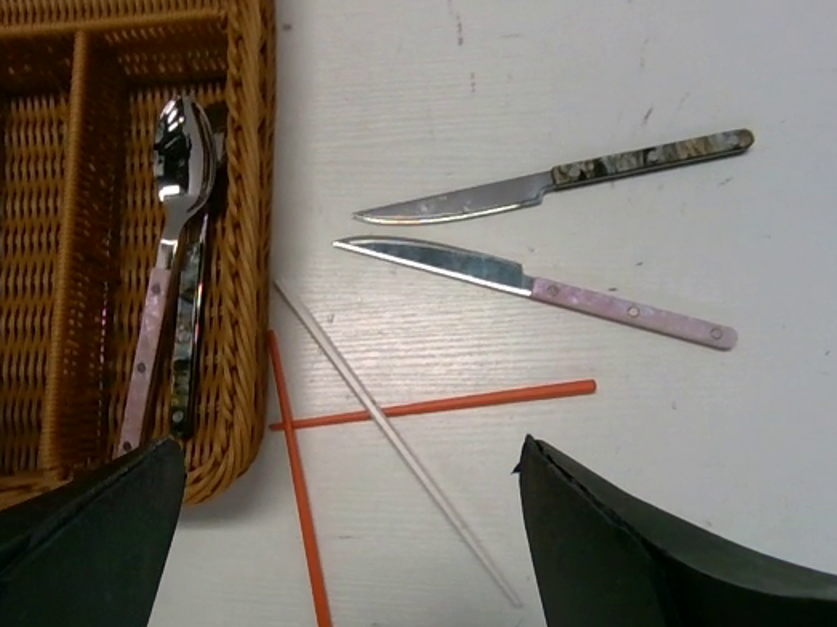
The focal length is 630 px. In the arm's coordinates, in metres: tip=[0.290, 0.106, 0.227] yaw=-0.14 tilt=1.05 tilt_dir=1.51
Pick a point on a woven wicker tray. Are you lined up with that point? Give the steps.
Woven wicker tray: pixel (15, 215)
Where the gripper would land, going straight down: (412, 473)
Error right in the picture ≈ -0.256 m
Error up in the picture ≈ 0.161 m
Picture right, in the arm's axes = (cos(yaw), sin(yaw)) = (cos(-0.14), sin(-0.14)) = (0.990, -0.140)
Picture up, in the arm's axes = (-sin(yaw), cos(yaw)) = (0.140, 0.990)
Move = error right × picture right + error up × picture up = -0.256 × (0.990, -0.140) + 0.161 × (0.140, 0.990) = (-0.231, 0.195) m
New position = tip + move = (0.290, 0.106) + (-0.231, 0.195) = (0.059, 0.301) m
Distance to move = √((-0.231)² + 0.195²) = 0.302 m
Lined up (within 0.02 m)? 0.302 ≥ 0.02, so no
